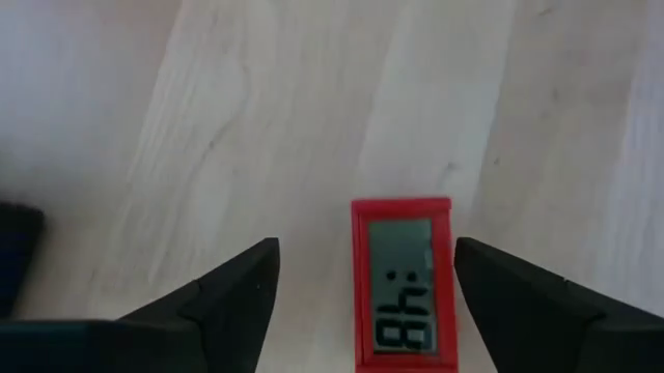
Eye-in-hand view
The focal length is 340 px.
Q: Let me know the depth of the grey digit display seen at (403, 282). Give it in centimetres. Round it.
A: 12 centimetres from the camera.
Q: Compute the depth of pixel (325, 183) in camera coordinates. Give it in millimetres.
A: It's 135 millimetres away.
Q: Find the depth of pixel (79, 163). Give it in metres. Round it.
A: About 0.14 metres from the camera.
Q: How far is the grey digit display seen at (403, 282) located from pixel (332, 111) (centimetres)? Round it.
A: Roughly 7 centimetres in a straight line.
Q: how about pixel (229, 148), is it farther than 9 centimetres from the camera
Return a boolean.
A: True
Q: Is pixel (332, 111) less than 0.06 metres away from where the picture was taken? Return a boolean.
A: False
